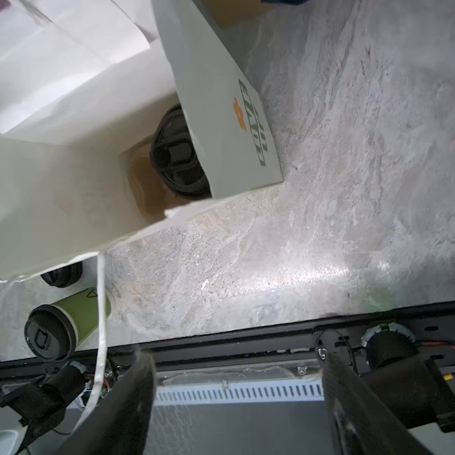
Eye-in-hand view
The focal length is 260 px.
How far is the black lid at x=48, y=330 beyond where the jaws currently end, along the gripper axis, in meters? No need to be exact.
0.21
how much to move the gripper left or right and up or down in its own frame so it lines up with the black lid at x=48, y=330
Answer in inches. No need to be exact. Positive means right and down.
-11, 8
